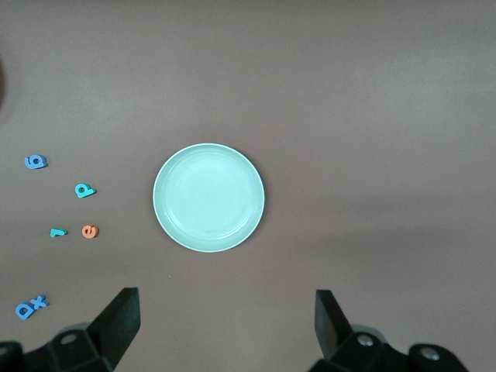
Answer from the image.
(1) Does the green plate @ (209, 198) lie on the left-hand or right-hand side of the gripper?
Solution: Left.
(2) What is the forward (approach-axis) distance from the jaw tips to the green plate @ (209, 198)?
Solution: 39.6 centimetres.
